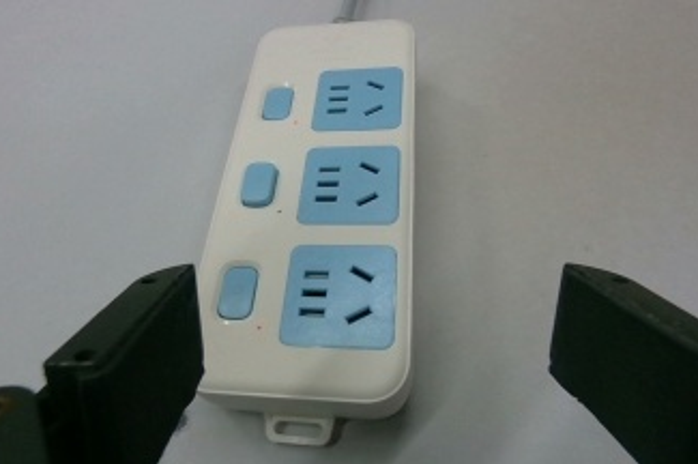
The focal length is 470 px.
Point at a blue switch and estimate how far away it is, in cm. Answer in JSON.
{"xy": [241, 276], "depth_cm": 15.3}
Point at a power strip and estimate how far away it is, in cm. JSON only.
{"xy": [306, 278], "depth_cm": 14.9}
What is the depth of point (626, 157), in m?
0.19
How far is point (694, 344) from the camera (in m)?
0.07
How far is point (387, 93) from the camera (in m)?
0.18
